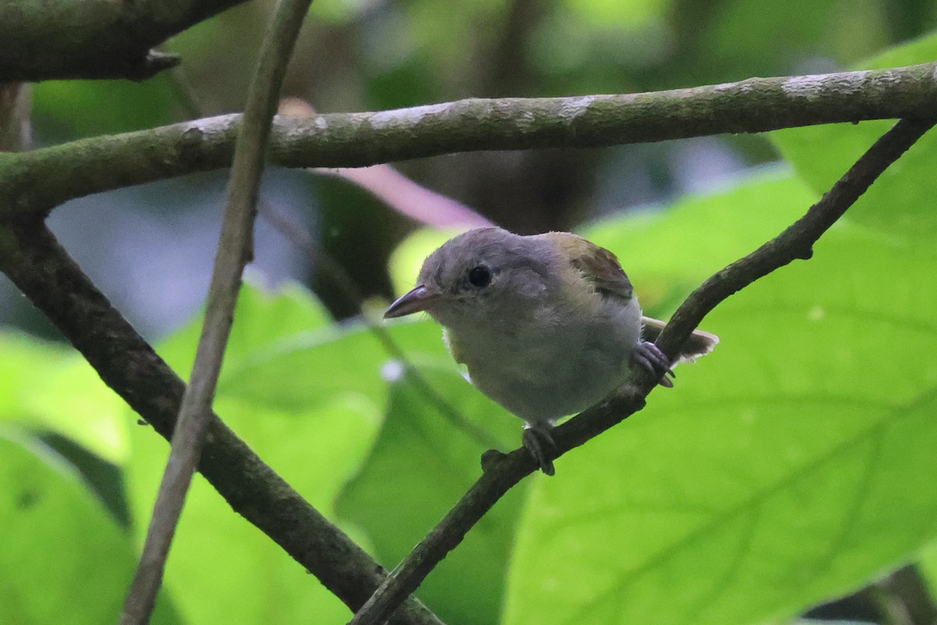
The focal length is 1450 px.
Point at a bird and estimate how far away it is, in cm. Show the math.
Position in the image: (539, 324)
Edges: (421, 271), (671, 381)
Span in the image = √((671 − 421)² + (381 − 271)²) = 273 px
Real span ≈ 6.4 cm
Depth = focal length × real span / span in the image = 1450 × 6.4 / 273 = 34.0 cm
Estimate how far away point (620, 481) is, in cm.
30.3
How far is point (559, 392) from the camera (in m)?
0.339
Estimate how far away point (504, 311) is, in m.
0.340
